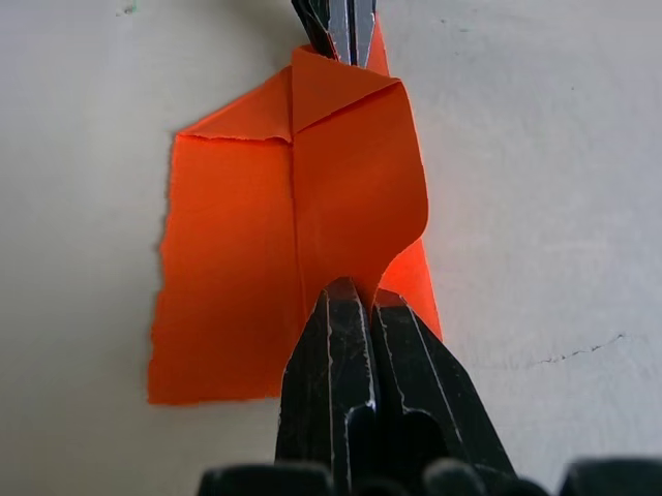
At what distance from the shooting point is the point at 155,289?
0.338 ft

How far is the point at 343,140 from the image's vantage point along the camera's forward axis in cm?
12.4

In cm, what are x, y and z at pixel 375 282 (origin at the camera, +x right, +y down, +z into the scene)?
(1.1, 0.9, 10.2)

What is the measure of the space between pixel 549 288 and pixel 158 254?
116mm

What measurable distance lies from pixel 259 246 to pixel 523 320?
0.264ft

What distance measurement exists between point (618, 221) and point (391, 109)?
0.095 meters

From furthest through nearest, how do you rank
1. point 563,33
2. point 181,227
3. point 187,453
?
1. point 563,33
2. point 181,227
3. point 187,453

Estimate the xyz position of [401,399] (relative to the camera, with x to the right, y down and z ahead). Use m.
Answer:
(0.010, 0.023, 0.059)

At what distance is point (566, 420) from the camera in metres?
0.106

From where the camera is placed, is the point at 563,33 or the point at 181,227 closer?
the point at 181,227

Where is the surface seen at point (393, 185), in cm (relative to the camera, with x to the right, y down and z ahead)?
(1.7, -1.6, 11.1)

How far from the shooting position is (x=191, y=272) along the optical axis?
0.107m

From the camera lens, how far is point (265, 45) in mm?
149

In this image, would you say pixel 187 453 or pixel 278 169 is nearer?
pixel 187 453

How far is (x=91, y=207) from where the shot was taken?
10.8cm

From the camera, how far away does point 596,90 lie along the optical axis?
174mm

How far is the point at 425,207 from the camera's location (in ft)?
0.336

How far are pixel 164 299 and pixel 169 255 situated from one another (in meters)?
0.012

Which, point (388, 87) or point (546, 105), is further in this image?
point (546, 105)

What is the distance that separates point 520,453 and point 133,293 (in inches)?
4.13

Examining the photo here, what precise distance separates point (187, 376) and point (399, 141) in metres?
0.082

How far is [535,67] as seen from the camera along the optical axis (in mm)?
173

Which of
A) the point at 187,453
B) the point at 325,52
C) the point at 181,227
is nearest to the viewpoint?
the point at 187,453
